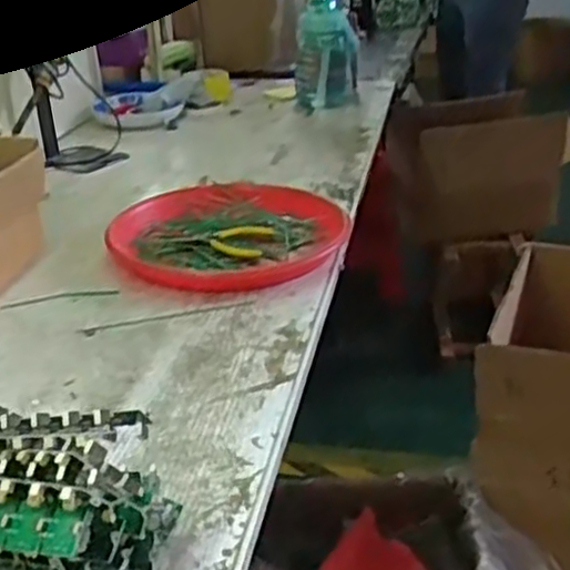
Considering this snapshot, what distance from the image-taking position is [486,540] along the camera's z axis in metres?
1.117

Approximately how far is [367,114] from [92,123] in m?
0.524

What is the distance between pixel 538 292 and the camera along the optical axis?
152.6 centimetres

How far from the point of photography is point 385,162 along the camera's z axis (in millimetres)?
2106

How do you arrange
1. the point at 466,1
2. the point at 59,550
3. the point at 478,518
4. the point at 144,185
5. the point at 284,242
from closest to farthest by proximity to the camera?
the point at 59,550 < the point at 284,242 < the point at 478,518 < the point at 144,185 < the point at 466,1

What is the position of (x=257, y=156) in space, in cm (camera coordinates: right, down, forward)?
(-4.6, -21.2, 135.9)

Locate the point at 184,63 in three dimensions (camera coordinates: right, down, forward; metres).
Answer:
(-0.214, -0.470, 1.743)

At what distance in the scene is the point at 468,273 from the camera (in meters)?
1.988

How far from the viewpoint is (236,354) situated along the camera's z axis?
0.783m

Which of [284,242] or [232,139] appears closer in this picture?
[284,242]

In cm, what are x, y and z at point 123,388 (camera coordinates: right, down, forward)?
(-14.5, 9.3, 72.1)

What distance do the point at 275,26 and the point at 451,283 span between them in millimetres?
748

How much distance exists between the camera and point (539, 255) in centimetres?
147.8

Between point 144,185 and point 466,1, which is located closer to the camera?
point 144,185

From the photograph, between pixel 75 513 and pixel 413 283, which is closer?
pixel 75 513

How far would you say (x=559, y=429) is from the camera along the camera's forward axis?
45.86 inches

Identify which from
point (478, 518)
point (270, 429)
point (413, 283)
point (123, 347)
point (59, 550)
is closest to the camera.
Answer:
point (59, 550)

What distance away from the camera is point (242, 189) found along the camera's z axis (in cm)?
111.4

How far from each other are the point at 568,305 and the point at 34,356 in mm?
1013

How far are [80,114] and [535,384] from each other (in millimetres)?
939

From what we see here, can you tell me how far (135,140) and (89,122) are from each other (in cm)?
10.9

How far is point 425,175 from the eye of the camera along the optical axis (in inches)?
79.91

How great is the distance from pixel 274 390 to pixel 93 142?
85.0cm
